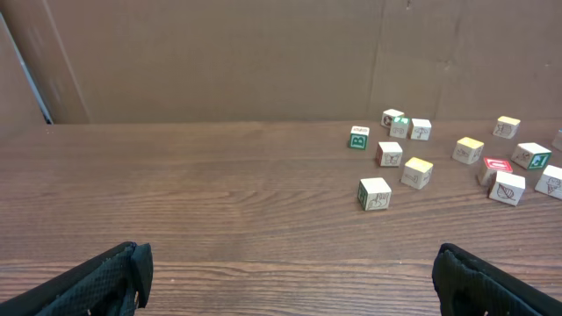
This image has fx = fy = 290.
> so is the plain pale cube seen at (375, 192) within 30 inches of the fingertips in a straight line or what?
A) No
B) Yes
B) Yes
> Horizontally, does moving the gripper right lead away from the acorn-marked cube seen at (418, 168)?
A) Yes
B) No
B) No
